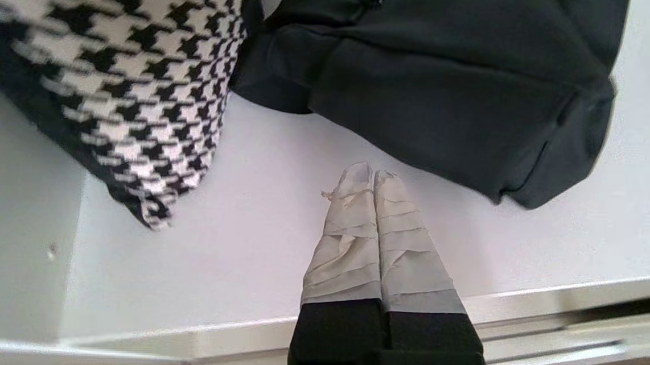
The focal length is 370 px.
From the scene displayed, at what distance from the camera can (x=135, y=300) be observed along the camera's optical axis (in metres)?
0.26

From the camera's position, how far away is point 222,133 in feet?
1.09

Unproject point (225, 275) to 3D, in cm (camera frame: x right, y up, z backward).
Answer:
(-7.4, -7.0, -27.9)

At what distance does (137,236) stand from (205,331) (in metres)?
0.09

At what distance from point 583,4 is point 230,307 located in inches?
15.68

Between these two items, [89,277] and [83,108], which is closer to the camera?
[83,108]

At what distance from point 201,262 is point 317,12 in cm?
22.0

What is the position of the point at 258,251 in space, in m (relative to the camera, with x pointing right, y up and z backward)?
(-0.051, -0.054, -0.291)

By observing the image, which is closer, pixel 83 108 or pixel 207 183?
pixel 83 108

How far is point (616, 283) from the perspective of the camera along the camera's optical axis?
12.65 inches

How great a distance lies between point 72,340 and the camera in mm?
243

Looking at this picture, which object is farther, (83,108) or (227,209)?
(227,209)

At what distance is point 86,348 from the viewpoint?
247mm

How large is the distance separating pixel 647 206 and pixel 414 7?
0.31 metres

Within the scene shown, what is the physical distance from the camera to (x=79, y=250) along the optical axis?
26.9 cm

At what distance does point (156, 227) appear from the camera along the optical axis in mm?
285

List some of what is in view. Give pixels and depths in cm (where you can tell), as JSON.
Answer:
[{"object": "black garment", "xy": [453, 84]}, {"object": "shelf", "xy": [287, 251], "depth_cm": 29.4}]

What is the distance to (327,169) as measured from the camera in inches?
13.06
